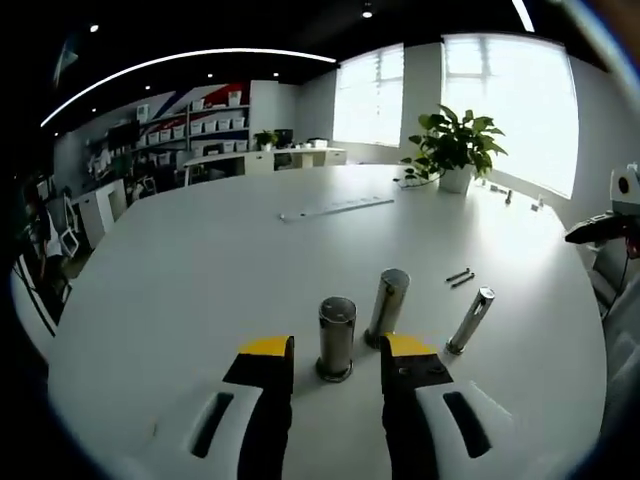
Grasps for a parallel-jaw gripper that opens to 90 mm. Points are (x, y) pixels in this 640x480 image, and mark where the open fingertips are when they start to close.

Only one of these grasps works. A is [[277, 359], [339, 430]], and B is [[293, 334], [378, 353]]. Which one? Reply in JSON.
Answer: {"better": "B", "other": "misses"}

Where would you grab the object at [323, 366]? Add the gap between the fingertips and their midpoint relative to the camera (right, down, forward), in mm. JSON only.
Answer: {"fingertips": [[301, 323], [375, 360]], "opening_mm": 53, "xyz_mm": [2, 59, 119]}

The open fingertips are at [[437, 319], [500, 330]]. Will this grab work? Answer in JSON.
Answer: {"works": true}

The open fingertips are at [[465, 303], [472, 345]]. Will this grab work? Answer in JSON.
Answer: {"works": true}

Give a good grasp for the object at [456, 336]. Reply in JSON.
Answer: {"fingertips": [[452, 311], [488, 333]]}

